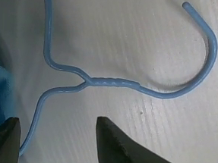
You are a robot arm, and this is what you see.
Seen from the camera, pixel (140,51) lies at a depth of 19 cm.
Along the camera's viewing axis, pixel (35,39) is 19 cm out.
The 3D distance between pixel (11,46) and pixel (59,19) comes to 4 cm.
